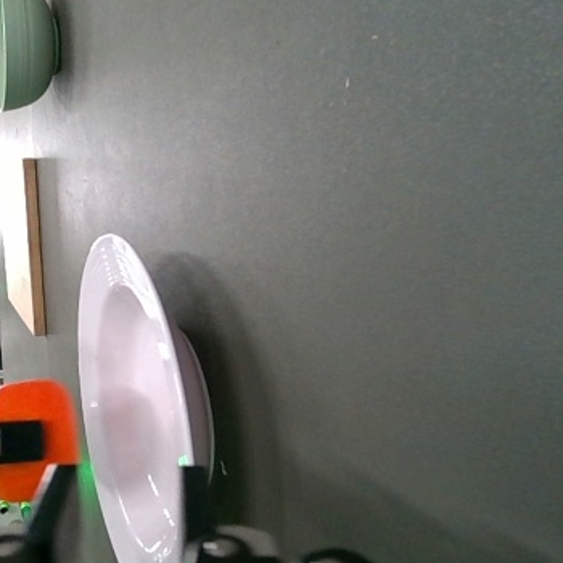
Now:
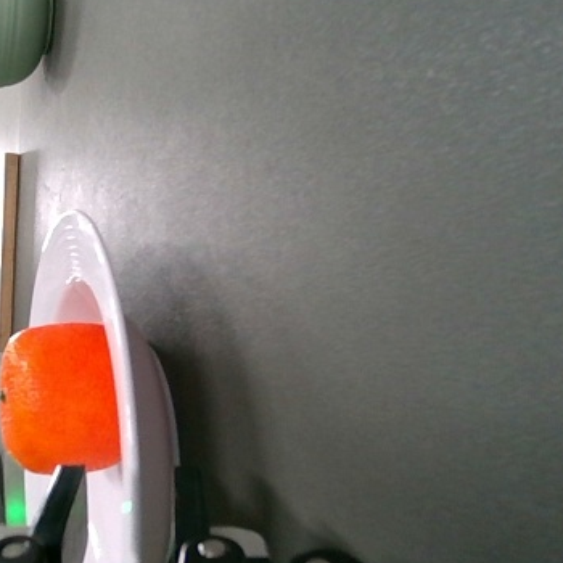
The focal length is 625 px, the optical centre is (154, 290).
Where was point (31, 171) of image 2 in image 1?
[50, 176]
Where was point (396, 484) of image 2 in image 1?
[345, 408]
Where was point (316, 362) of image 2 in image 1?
[296, 337]
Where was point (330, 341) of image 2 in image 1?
[303, 324]
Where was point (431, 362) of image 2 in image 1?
[358, 335]
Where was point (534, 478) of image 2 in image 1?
[407, 395]
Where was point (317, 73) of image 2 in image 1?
[282, 149]
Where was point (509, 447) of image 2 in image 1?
[396, 380]
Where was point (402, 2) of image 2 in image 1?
[327, 117]
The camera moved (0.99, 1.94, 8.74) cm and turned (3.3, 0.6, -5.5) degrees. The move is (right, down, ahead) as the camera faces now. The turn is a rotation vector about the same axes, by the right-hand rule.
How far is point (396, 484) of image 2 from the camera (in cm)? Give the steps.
Match in image 1: (345, 408)
Lens distortion: small
Corrected for the turn = (345, 408) rotated by (-3.3, -0.6, 5.5) degrees = (326, 463)
Disparity in x = 326 - 396 = -70 px
Pixels from centre = 326 - 154 = 172 px
Depth = (focal length * move right - pixels from centre * move ahead) / disparity = (625 * 0.99 - 172 * 8.74) / (-70) = (618.75 - 1503.28) / (-70) = -884.53 / (-70) = 12.6 cm
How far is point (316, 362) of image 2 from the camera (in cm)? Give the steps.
Match in image 1: (296, 337)
Lens distortion: small
Corrected for the turn = (296, 337) rotated by (-3.3, -0.6, 5.5) degrees = (283, 386)
Disparity in x = 283 - 316 = -33 px
Pixels from centre = 283 - 154 = 129 px
Depth = (focal length * move right - pixels from centre * move ahead) / disparity = (625 * 0.99 - 129 * 8.74) / (-33) = (618.75 - 1127.46) / (-33) = -508.71 / (-33) = 15.4 cm
